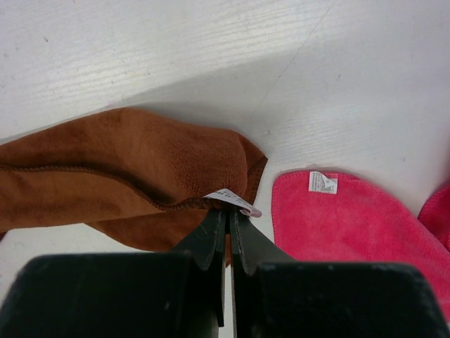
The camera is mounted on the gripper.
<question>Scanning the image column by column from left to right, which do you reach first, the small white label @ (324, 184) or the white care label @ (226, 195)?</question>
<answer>the white care label</answer>
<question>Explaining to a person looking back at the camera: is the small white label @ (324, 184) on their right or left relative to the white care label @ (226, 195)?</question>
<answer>left</answer>
